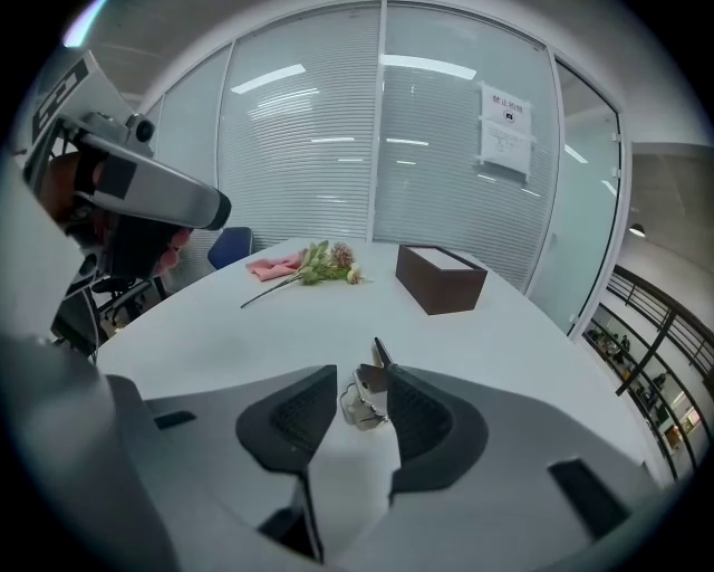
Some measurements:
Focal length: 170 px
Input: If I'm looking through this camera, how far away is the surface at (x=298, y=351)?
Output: Estimated at 23.3 cm.
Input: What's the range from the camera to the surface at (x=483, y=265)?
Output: About 68.9 cm from the camera.
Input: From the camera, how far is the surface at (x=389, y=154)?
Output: I'd say 72.0 cm.
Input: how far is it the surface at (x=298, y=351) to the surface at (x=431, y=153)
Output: Somewhere around 98.3 cm.
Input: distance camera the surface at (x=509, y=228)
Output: Approximately 76.1 cm.
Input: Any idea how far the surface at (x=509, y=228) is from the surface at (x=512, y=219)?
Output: Around 5.6 cm, point to point.
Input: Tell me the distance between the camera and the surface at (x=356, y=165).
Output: It's 76.4 cm away.
